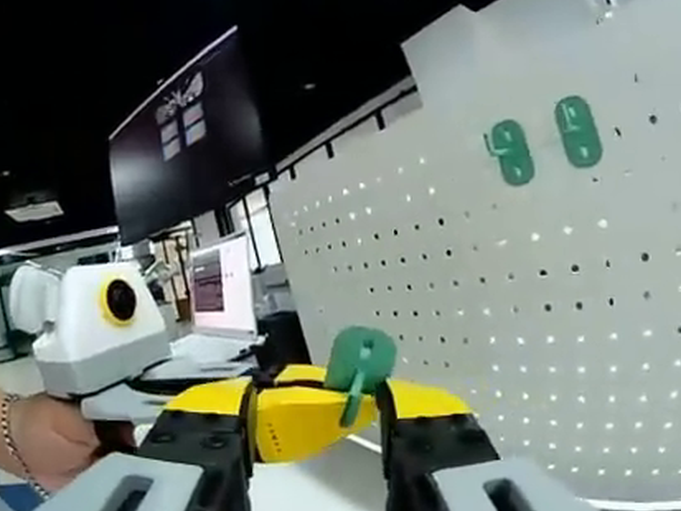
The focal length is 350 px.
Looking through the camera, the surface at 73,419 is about 13.4 centimeters away.
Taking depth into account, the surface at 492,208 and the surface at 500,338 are 10.3 centimeters apart.
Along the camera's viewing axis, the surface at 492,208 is 23.5 centimeters out.
